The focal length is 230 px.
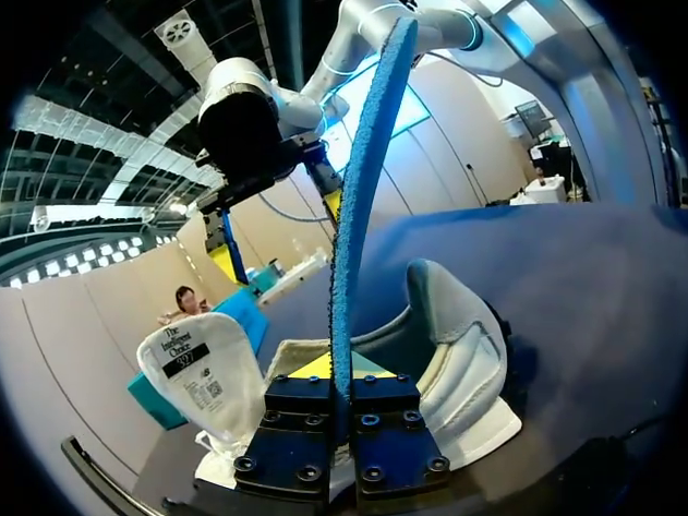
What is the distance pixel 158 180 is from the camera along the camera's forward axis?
355.9 centimetres

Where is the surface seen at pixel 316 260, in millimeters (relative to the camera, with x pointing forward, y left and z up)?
(1828, 217, -17)

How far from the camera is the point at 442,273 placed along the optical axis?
10.8cm

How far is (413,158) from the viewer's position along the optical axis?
2045mm

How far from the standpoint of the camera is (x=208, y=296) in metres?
2.479

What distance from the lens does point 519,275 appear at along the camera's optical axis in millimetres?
215

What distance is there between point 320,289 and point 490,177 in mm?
2377

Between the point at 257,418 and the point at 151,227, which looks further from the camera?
the point at 151,227

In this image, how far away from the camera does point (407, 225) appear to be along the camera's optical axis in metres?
0.782

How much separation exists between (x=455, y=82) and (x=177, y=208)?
5985 mm

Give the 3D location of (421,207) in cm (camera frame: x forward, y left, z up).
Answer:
(215.2, -76.3, 49.8)

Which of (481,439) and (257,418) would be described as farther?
(257,418)

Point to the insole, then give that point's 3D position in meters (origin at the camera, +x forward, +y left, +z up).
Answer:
(362,162), at (0.062, -0.005, 0.028)

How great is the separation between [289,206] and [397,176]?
1.098 m

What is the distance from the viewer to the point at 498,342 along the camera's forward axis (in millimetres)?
94

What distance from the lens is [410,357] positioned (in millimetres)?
142

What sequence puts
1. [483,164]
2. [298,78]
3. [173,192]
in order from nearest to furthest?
[483,164]
[298,78]
[173,192]

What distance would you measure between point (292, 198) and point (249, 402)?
2.219 meters
